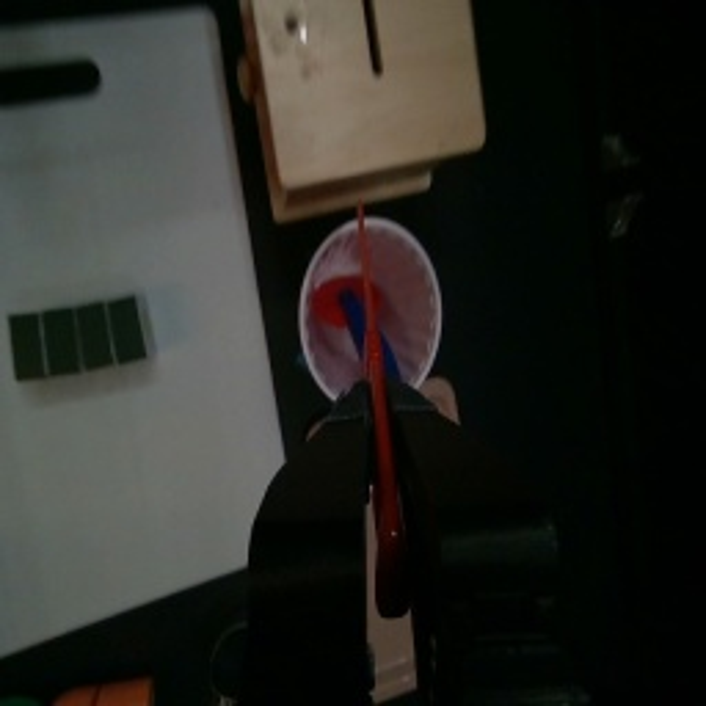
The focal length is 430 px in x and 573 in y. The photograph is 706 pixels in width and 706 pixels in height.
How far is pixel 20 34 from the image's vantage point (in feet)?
1.08

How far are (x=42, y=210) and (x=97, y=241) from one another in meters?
0.04

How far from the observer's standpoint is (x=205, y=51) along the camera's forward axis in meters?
0.36

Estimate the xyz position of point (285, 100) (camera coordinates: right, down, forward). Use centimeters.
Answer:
(-4.4, -11.8, 26.8)

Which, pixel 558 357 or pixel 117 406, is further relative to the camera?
pixel 558 357

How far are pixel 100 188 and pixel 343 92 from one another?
21.4cm

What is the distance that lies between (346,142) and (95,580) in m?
0.34

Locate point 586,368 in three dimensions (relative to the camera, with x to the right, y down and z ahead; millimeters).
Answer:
(252, 12, 468)

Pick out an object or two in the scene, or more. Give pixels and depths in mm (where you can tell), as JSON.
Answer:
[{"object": "red knife", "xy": [376, 390]}, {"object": "white cutting board", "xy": [114, 169], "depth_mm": 349}, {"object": "red cup", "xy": [406, 296], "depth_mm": 335}, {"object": "dark green sushi roll", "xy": [81, 340], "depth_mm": 329}]

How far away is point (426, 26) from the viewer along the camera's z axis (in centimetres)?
28.5

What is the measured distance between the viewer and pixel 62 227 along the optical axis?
34.3cm

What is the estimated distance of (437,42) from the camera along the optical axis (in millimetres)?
288

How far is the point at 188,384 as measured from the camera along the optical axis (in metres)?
0.37

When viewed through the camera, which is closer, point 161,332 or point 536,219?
point 161,332

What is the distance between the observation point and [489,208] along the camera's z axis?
1.414 feet

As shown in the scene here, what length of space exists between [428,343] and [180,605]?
28.1cm

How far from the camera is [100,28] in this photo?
34.0cm

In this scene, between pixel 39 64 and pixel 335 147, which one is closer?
pixel 335 147
